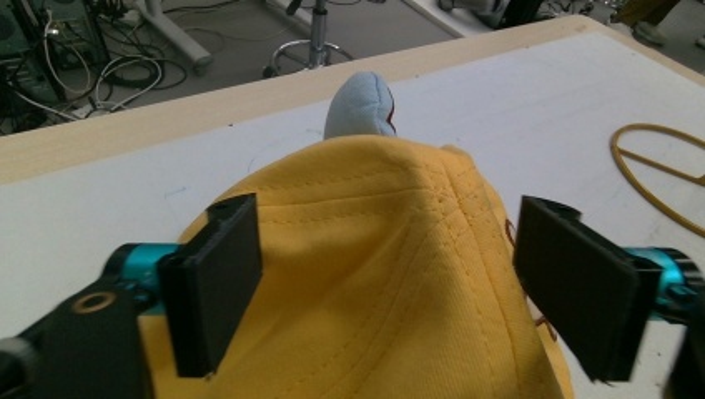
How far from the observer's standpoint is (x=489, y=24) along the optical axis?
2045mm

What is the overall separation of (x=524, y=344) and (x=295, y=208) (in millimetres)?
65

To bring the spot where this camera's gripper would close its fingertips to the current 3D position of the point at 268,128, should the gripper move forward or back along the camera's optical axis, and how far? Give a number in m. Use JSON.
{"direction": "forward", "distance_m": 0.169}

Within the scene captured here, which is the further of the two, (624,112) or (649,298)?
(624,112)

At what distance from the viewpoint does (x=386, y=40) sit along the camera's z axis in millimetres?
1791

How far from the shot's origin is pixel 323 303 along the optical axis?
98 millimetres

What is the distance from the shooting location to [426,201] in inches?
3.36

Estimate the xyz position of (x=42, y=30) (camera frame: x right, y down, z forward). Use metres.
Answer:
(-0.886, -0.482, 1.024)

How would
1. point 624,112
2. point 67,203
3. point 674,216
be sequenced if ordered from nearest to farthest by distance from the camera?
1. point 67,203
2. point 674,216
3. point 624,112

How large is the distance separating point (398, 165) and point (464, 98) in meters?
0.302

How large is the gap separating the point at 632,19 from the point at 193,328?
319.1 cm

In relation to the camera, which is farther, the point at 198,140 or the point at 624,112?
the point at 624,112

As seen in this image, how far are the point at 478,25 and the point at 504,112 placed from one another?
2000 mm

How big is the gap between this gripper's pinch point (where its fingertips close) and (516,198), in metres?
0.203

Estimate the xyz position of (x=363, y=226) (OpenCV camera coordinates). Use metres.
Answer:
(0.003, 0.007, 0.094)

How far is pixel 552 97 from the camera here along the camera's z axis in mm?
395

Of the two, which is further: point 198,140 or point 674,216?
point 674,216

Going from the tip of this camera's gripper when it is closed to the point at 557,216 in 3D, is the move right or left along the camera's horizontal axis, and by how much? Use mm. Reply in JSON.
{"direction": "right", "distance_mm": 38}

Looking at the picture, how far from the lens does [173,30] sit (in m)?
1.389

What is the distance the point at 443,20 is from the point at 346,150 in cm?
220.9

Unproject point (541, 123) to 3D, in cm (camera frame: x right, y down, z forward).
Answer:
(18.6, -7.5, 35.5)

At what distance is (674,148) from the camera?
369 mm

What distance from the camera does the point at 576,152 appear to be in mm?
334

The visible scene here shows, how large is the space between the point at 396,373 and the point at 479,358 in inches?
0.71

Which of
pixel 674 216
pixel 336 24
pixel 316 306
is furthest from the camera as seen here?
pixel 336 24

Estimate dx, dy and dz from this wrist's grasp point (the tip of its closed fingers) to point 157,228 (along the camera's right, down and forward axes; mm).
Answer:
(-124, 10, 98)

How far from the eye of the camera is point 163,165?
0.792 feet
